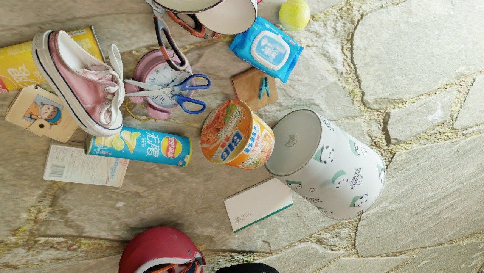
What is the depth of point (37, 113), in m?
0.638
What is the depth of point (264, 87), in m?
0.796
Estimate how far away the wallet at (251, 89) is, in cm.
81.5
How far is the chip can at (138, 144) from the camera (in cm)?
73.4
